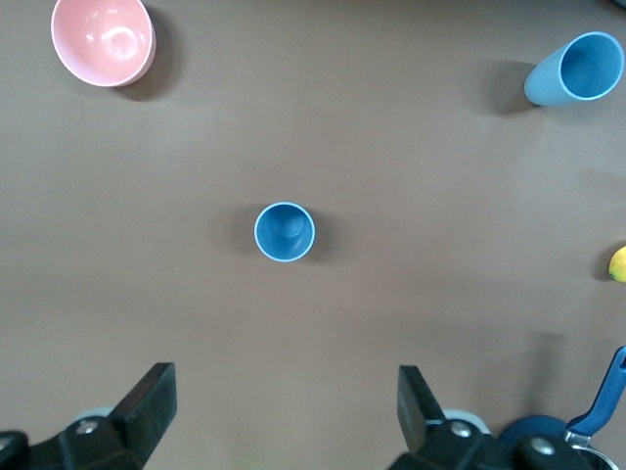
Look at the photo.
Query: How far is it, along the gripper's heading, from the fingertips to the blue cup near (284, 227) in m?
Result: ~0.442 m.
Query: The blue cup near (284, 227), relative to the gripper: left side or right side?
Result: Left.
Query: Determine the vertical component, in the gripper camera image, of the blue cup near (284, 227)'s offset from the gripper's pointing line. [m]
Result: 0.023 m up.
